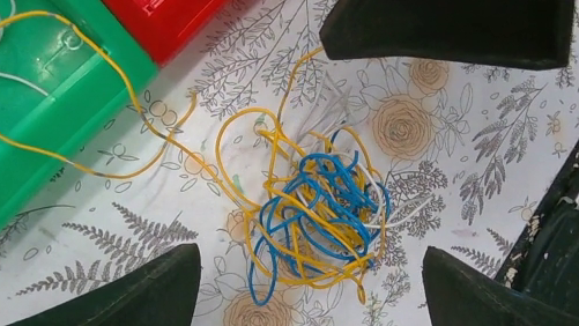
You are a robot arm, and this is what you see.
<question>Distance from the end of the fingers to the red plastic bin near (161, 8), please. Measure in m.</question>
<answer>It measures 0.147 m.</answer>
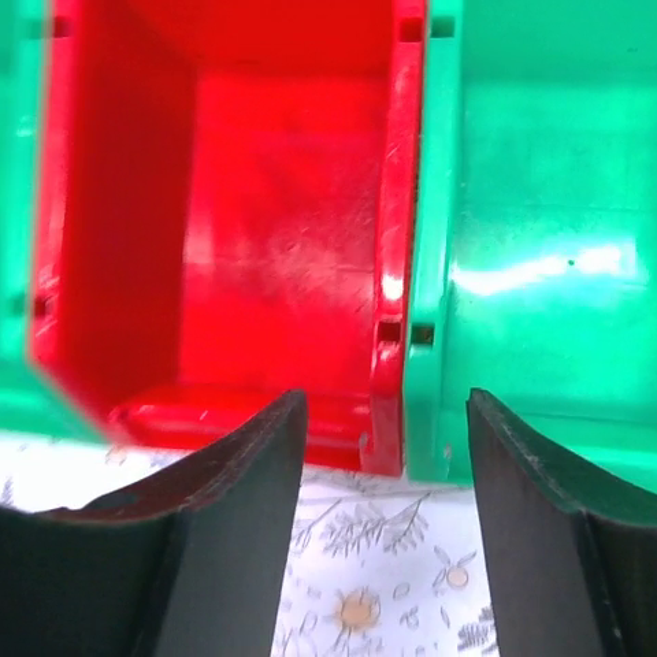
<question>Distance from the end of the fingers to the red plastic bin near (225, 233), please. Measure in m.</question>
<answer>It measures 0.137 m.</answer>
